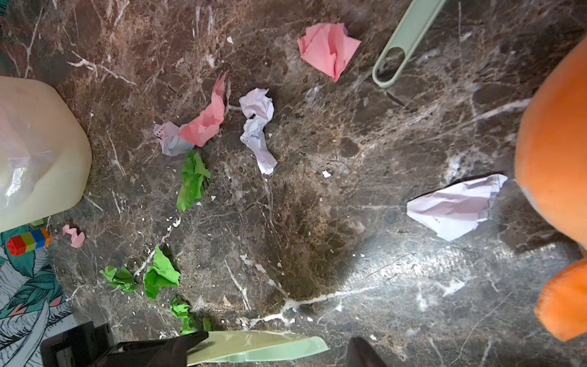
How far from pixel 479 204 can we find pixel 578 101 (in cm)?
9.3

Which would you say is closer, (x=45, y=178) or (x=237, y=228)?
(x=237, y=228)

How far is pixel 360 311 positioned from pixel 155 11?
380 mm

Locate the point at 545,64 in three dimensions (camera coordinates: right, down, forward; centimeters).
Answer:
(15.0, -6.7, 18.5)

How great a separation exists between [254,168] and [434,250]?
0.18 meters

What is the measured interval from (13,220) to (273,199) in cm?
42.5

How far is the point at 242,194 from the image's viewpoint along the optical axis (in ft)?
1.01

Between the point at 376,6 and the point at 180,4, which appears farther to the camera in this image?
the point at 180,4

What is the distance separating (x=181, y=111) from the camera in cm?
32.1

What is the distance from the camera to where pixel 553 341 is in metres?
0.21

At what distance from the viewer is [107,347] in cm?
19.9

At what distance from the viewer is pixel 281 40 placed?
0.822 ft

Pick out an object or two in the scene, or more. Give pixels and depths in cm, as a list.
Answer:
- looped mint handle (412, 19): 20.4 cm

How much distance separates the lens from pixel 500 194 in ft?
0.68

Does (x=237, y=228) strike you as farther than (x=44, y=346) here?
Yes

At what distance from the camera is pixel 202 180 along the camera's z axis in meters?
0.31

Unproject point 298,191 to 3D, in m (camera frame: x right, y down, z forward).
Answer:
(0.003, 0.009, 0.275)

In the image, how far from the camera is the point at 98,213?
0.46 metres
